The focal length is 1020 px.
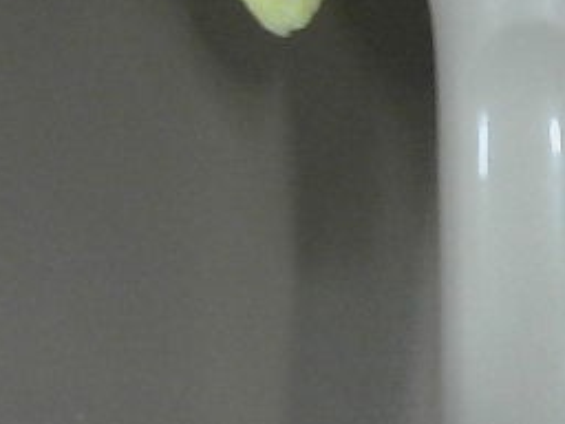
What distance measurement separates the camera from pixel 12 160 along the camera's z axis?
0.673 feet

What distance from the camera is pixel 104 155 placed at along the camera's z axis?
0.668 ft

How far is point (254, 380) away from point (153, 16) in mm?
76

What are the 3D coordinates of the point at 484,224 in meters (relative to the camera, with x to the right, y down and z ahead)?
(0.023, 0.002, 0.114)

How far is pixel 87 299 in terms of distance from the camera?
213 mm

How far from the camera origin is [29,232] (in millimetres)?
209

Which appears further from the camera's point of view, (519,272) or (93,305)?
(93,305)

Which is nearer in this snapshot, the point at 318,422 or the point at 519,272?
the point at 519,272

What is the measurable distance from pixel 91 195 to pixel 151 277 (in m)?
0.020

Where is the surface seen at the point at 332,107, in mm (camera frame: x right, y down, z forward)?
(9, -20, 197)

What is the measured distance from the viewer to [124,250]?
209mm

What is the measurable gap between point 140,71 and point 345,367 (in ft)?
0.236

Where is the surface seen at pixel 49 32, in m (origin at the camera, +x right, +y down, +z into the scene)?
(-0.043, -0.034, 0.197)

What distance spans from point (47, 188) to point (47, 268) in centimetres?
1.6

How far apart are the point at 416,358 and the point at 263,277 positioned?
0.035m

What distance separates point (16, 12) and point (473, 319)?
118 millimetres

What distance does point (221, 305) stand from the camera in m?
0.211

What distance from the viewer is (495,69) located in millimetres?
112

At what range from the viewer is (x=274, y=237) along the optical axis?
20.6cm

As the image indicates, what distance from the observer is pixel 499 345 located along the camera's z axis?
11.4 cm
